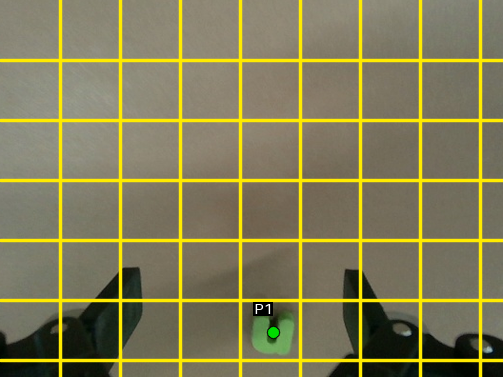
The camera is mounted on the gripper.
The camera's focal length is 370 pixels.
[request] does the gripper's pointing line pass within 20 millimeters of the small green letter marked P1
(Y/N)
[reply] N
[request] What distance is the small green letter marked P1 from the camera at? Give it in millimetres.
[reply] Relative to the camera, the small green letter marked P1 sits at a depth of 217 millimeters.
